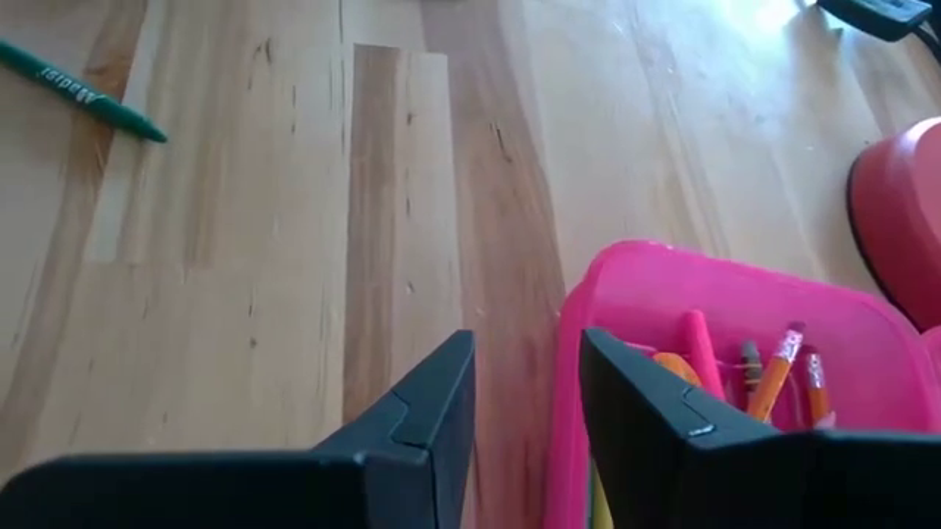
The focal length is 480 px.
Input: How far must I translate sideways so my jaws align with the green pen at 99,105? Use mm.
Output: Just about 153 millimeters to the left.
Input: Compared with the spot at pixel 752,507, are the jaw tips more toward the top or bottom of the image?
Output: The jaw tips are closer to the top edge than the spot at pixel 752,507.
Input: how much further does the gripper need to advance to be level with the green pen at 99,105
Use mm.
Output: Roughly 91 millimeters ahead of the tips.
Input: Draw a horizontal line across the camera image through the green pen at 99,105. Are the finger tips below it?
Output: Yes.
